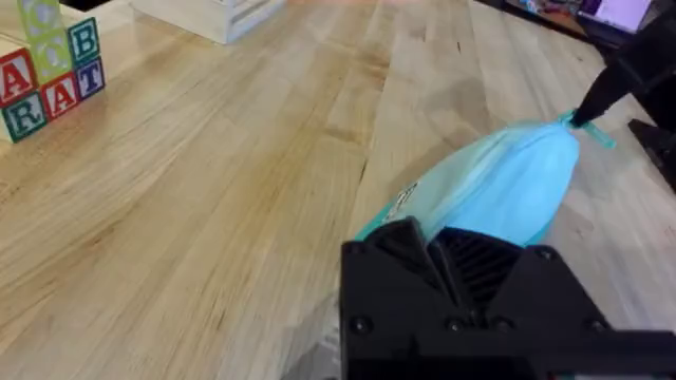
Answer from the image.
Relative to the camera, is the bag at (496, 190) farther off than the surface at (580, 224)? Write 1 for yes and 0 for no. 0
